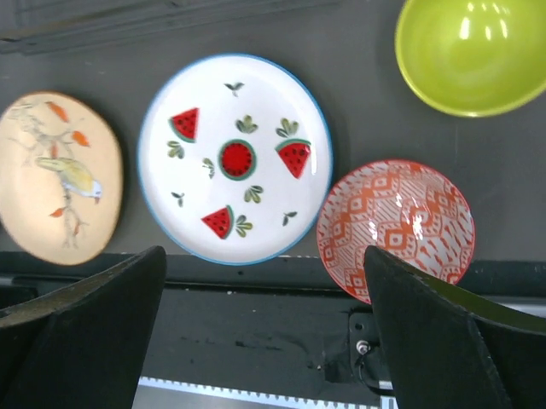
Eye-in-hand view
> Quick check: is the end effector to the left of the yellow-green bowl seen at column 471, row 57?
yes
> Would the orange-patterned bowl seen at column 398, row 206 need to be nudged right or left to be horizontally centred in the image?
left
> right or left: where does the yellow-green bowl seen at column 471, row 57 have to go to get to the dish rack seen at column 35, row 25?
left
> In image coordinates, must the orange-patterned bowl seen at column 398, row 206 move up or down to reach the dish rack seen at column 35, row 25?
up
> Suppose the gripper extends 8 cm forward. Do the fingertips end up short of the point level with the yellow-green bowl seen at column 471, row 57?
yes
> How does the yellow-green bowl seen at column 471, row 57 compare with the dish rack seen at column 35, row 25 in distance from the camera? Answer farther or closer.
closer
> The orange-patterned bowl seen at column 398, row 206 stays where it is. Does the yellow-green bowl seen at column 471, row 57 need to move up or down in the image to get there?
down
